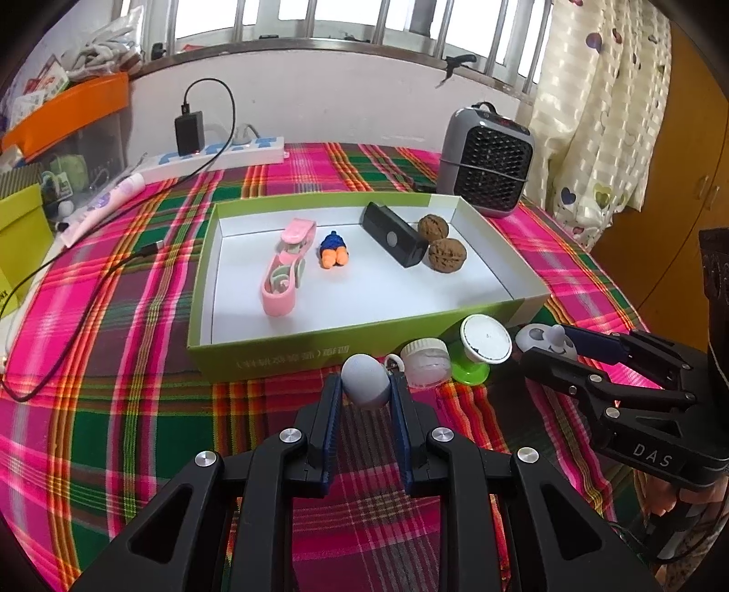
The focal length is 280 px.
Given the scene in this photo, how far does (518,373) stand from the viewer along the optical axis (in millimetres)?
172

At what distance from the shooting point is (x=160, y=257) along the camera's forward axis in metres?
0.199

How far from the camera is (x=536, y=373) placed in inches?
5.22

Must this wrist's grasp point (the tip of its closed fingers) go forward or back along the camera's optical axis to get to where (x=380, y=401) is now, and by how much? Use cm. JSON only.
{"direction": "back", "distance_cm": 2.1}

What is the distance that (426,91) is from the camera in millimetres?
458

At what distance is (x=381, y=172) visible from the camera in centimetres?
37.7

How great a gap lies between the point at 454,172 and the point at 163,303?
1.025 feet

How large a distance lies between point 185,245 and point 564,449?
0.339 meters

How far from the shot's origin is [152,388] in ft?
0.416

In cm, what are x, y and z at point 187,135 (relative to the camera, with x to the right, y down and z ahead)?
(-26.1, -25.8, 29.5)

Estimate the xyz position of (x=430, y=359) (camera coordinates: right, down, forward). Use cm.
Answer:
(3.4, 2.6, 14.1)

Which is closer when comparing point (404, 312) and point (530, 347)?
point (530, 347)

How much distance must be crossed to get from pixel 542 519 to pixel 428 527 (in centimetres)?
8.6

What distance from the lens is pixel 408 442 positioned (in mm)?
76

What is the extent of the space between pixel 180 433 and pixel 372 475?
103mm

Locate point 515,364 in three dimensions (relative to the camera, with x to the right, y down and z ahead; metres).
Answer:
(0.107, 0.039, 0.176)

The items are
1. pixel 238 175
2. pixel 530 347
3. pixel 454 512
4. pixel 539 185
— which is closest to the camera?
pixel 454 512

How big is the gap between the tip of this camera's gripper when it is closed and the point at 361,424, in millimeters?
26

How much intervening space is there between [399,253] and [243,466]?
0.192 m

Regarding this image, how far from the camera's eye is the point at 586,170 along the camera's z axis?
0.500m

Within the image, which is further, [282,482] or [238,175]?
[238,175]

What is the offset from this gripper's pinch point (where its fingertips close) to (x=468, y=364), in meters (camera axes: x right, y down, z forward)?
(0.064, -0.001, 0.031)

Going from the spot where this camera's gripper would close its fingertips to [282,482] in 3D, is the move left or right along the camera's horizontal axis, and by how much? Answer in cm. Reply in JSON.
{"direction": "left", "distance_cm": 2.1}

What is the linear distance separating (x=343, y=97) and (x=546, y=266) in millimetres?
482

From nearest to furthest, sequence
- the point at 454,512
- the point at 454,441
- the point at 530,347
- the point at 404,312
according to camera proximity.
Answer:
1. the point at 454,512
2. the point at 454,441
3. the point at 530,347
4. the point at 404,312

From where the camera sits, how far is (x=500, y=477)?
0.204ft
